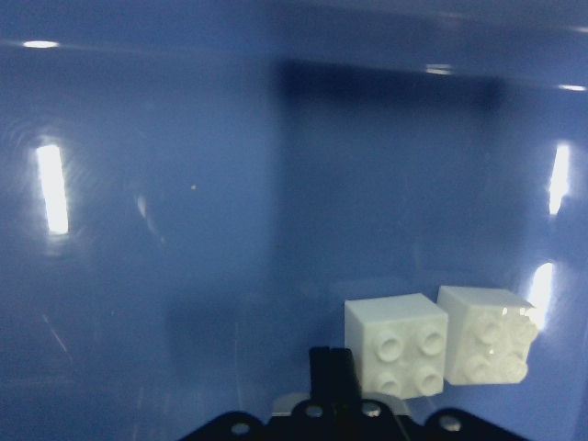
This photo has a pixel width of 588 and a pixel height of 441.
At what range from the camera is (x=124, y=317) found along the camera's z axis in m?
0.145

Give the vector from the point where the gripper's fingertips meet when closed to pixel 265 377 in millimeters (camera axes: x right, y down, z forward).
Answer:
(-24, 2, 3)

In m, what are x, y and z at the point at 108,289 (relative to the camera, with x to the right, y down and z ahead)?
(-0.062, 0.022, 0.141)

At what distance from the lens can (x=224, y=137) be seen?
0.139 metres

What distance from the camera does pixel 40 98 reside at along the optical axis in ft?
0.407

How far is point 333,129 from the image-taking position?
147 mm

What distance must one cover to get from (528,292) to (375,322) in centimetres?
8.2

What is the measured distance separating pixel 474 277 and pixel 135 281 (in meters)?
0.131

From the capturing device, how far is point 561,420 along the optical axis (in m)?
0.209

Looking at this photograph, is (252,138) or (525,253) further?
(525,253)

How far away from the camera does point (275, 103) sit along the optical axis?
140 mm

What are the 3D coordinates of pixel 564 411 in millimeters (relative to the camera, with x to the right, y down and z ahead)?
(132, 93, 208)

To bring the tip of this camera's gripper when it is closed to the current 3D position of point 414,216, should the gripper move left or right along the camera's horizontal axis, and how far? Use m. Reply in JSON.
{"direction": "right", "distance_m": 0.033}

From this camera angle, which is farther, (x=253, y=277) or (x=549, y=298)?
(x=549, y=298)

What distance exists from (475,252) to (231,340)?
10.3 centimetres

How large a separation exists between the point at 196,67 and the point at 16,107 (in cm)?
5.3

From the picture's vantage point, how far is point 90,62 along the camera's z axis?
0.125 m

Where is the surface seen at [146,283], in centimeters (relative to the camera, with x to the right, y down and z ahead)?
(-5.1, 2.1, 14.4)

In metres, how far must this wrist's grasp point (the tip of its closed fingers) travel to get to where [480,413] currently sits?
0.085

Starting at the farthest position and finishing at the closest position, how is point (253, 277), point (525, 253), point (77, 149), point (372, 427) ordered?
point (525, 253) > point (253, 277) > point (77, 149) > point (372, 427)

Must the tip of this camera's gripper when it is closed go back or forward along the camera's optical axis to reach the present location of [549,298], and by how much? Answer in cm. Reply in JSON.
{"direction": "forward", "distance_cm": 2.8}

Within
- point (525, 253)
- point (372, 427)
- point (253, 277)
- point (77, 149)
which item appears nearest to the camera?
point (372, 427)

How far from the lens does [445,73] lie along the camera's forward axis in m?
0.152

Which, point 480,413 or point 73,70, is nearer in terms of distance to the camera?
point 73,70

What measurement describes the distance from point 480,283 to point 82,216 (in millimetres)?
153

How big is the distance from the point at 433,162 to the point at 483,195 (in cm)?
2.7

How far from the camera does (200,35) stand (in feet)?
0.426
